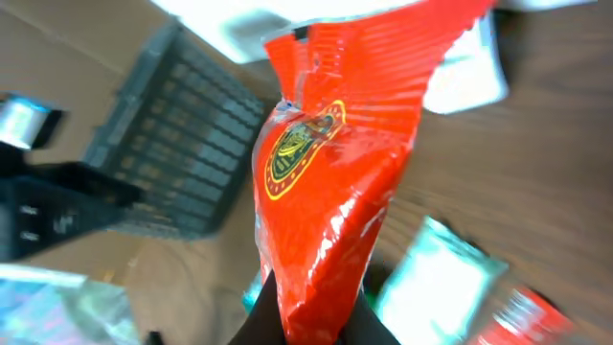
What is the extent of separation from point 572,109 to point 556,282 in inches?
6.84

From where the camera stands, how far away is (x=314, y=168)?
0.079 m

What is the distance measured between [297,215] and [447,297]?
0.298 m

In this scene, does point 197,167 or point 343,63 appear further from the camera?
point 197,167

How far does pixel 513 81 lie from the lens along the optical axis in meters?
0.367

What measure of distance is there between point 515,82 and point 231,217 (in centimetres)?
55.9

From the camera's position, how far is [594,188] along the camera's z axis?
278 mm

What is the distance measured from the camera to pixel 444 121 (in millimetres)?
411

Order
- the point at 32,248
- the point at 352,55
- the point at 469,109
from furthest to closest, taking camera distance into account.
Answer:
the point at 469,109, the point at 32,248, the point at 352,55

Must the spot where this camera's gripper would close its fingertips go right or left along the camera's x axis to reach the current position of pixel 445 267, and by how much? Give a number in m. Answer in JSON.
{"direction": "right", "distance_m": 0.145}

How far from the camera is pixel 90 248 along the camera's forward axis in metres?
0.915

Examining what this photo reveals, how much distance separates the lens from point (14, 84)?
0.741m

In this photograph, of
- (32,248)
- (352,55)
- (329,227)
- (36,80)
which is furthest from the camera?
(36,80)

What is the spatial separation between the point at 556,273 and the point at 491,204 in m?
0.083

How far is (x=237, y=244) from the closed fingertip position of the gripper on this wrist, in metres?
0.558

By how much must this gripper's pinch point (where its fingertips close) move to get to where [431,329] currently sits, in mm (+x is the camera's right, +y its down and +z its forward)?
(127, 121, 210)

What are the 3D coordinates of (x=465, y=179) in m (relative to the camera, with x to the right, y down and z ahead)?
(0.189, 0.010, 0.362)

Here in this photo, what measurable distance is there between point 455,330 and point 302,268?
30.7 cm

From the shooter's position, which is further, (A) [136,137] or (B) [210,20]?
(B) [210,20]

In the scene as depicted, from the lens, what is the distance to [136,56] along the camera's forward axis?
87.4 centimetres

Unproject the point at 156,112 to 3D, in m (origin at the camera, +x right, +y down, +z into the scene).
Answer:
(-0.256, -0.102, 0.538)

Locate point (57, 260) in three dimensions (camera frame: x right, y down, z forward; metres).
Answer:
(-0.698, 0.253, 0.873)

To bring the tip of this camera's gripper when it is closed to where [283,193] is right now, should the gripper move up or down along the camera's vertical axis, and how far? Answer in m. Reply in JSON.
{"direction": "up", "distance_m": 0.029}

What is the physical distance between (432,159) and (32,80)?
3.062 ft

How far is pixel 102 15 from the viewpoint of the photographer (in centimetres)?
81.1

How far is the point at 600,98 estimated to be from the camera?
30.2cm

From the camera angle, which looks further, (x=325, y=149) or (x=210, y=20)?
(x=210, y=20)
